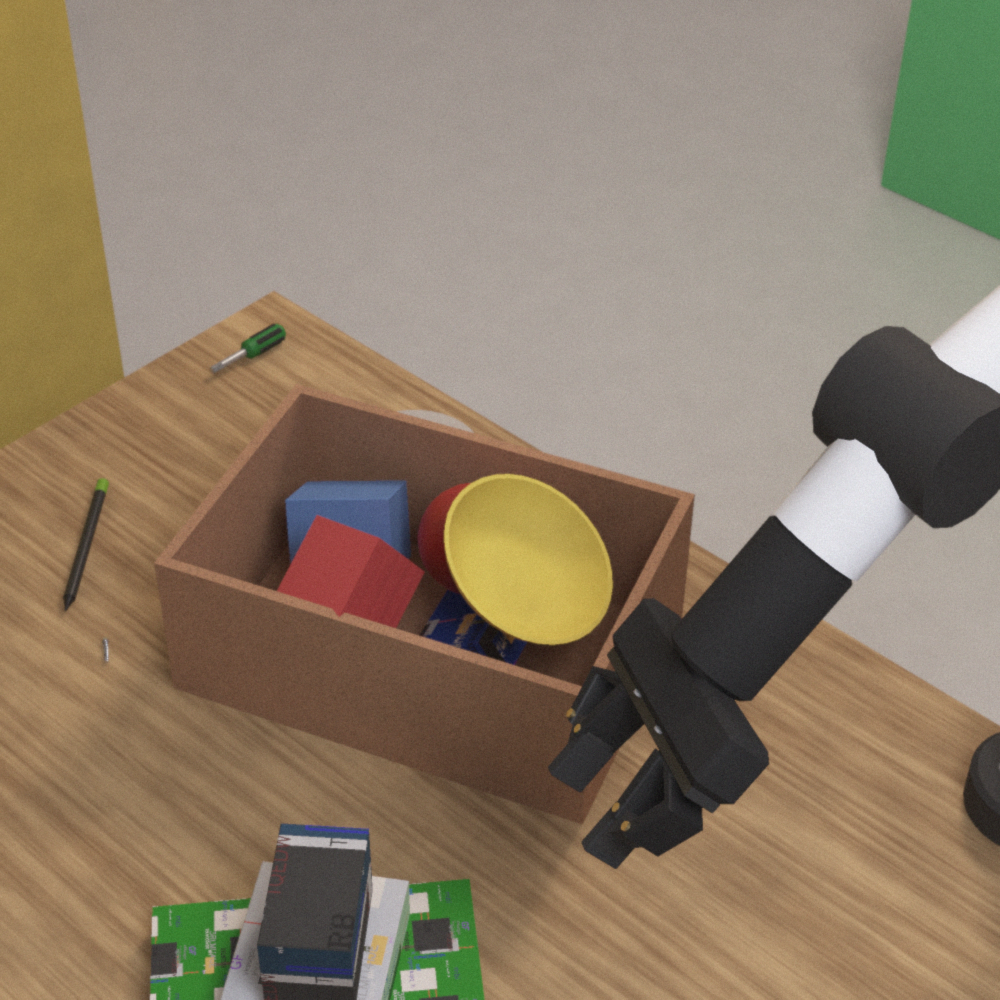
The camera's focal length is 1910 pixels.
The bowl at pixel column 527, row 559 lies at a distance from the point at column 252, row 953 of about 1.1 ft.
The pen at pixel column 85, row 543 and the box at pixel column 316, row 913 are 1.5 ft apart.
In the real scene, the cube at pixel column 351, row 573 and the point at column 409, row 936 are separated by 0.7 ft, point to point.
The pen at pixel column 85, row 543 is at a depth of 4.6 ft.
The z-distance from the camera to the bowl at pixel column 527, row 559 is 4.2 ft.
